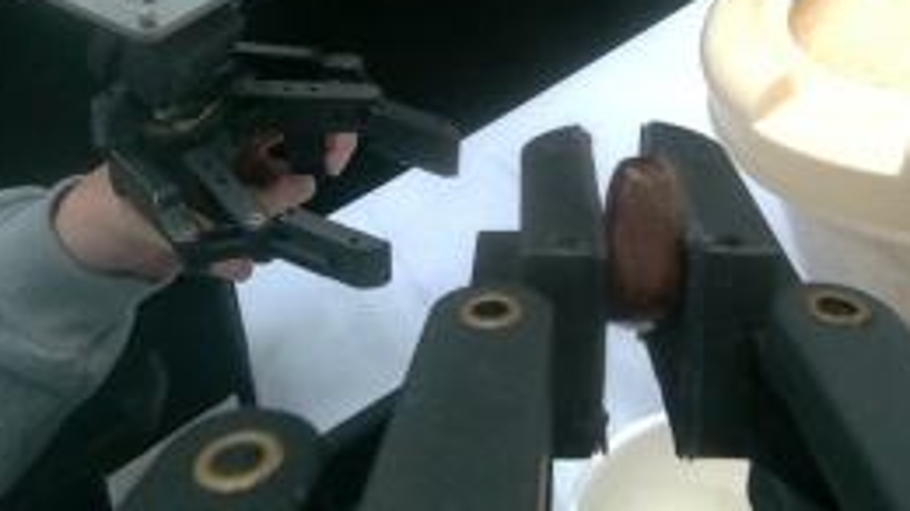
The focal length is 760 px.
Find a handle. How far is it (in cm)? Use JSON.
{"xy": [645, 239], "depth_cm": 8.6}
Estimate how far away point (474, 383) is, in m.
0.061
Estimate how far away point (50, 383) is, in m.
0.345
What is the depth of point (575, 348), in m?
0.080
